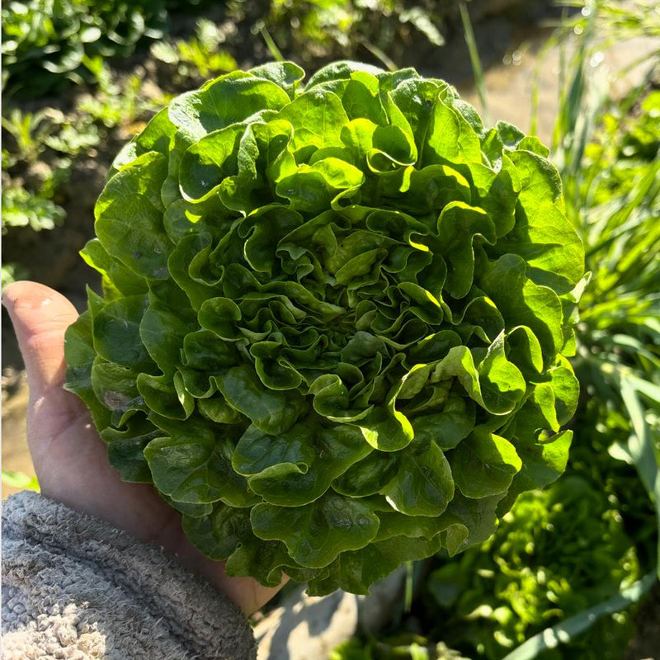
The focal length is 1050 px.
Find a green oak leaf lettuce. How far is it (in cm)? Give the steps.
Pixel: (330, 318)
Edge pixels: (272, 67), (388, 570)
Size in pixels = sqrt((388 - 272)**2 + (570 - 67)**2) = 516 px
Actual size ~ 23.1 cm
Depth = focal length * actual size / size in pixels = 1050 * 23.1 / 516 = 47.0 cm
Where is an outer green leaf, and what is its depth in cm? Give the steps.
Pixel: (318, 527)
Edge pixels: (253, 527), (377, 527)
Size in pixels = 377 - 253 = 124 px
Actual size ~ 5.6 cm
Depth = focal length * actual size / size in pixels = 1050 * 5.6 / 124 = 47.4 cm
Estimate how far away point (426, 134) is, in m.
0.466
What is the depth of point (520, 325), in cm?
46.8
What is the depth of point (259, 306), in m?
0.466
